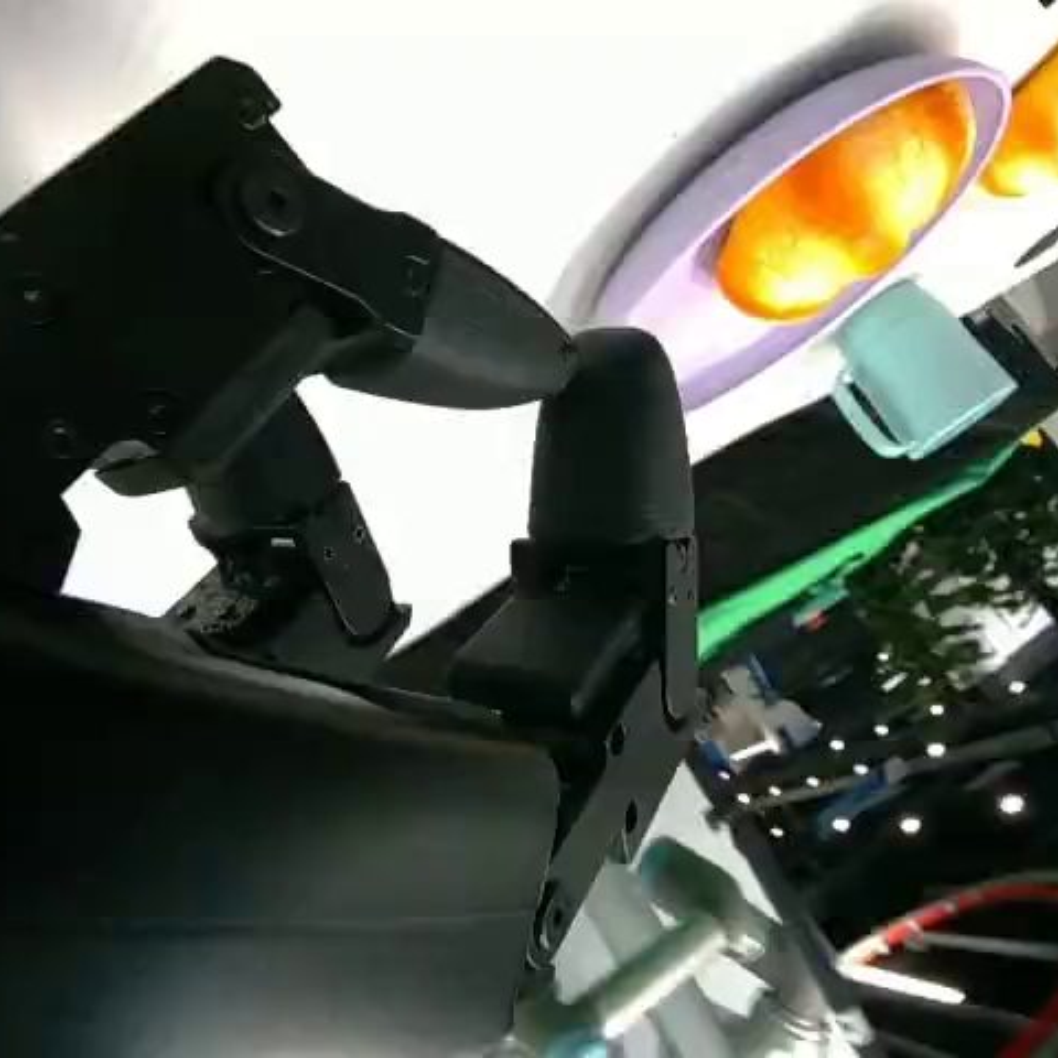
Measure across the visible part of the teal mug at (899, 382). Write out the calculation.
Physical size ~ 9.1 cm
Edge pixels: (851, 427), (962, 326)
Size in pixels = sqrt((962 - 851)**2 + (427 - 326)**2) = 150 px
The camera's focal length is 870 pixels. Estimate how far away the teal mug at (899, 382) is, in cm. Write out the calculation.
Distance from the camera = focal length * physical size / size in pixels = 870 * 9.1 / 150 = 52.8 cm
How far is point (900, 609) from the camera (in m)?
4.124
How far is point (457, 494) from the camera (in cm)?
42.1
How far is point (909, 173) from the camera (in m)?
0.271
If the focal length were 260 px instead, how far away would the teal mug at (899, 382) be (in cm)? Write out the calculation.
Distance from the camera = focal length * physical size / size in pixels = 260 * 9.1 / 150 = 15.8 cm
